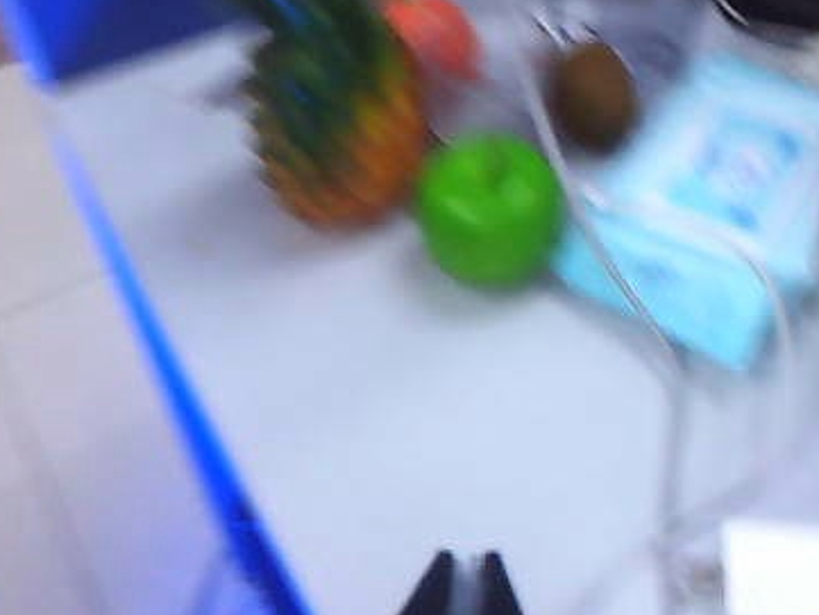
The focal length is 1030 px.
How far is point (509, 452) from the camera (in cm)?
50.5
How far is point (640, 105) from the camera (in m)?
0.692
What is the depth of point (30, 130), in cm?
172.2
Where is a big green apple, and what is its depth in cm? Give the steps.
Pixel: (491, 203)
Edges: (491, 135), (491, 284)
Apparent size = 284 - 135 = 149 px
Actual size: about 8.2 cm
Depth = focal length * actual size / apparent size = 1030 * 8.2 / 149 = 56.7 cm
